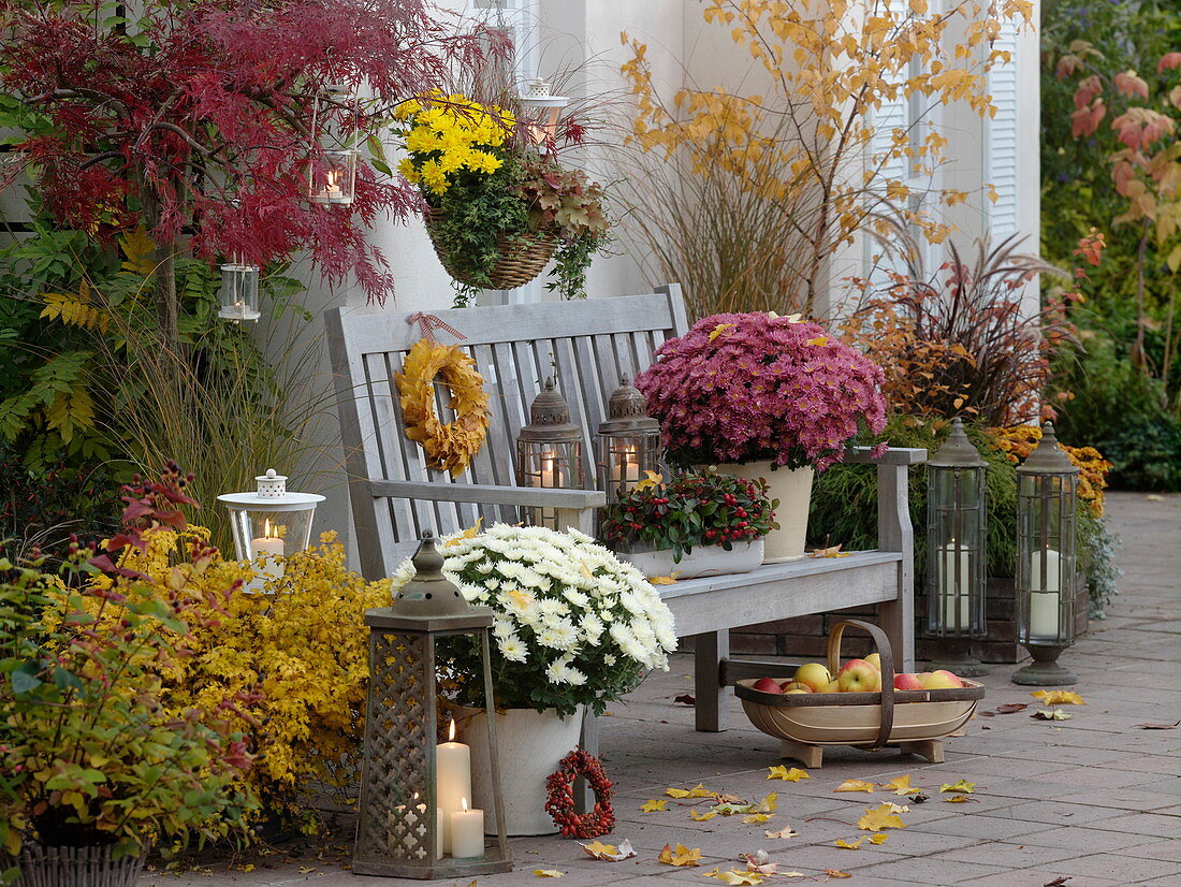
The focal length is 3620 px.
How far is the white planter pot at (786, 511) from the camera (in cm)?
972.7
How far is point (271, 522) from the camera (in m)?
8.02
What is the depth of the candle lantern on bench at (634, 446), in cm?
937.5
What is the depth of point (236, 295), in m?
9.16
